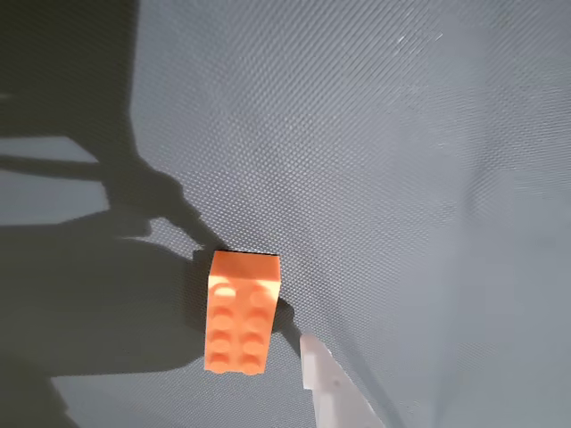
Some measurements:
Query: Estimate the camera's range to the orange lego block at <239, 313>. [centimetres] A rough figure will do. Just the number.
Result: 9
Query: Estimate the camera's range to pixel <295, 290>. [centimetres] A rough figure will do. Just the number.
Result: 11
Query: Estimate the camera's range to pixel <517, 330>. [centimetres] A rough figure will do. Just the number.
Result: 12
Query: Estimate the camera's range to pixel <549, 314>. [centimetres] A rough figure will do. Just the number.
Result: 12
